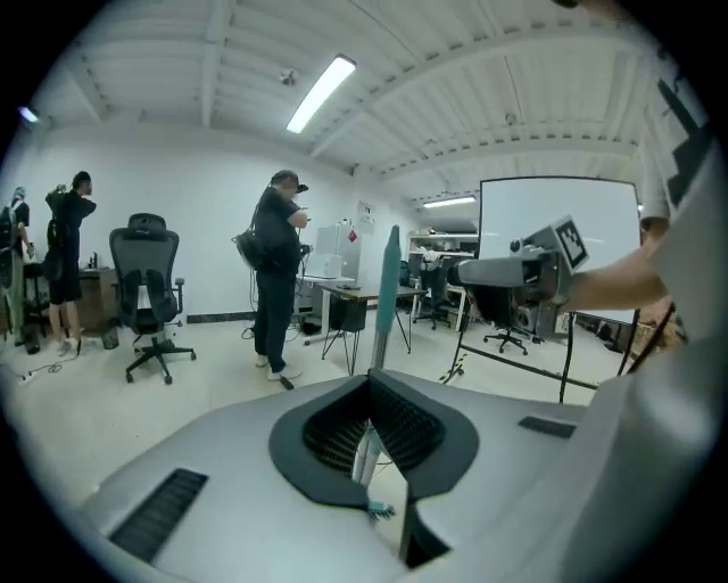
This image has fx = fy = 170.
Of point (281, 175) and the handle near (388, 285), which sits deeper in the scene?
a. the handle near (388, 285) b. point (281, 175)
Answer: b
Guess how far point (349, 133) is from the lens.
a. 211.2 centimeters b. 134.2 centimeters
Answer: a
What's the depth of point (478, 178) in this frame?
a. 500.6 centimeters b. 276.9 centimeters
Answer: b
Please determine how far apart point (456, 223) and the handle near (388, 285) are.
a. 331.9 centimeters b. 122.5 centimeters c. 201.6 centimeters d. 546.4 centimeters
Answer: d
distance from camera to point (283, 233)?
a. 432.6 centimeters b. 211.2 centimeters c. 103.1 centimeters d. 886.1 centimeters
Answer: c
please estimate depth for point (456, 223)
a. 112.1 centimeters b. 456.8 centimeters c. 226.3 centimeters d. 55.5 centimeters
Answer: b
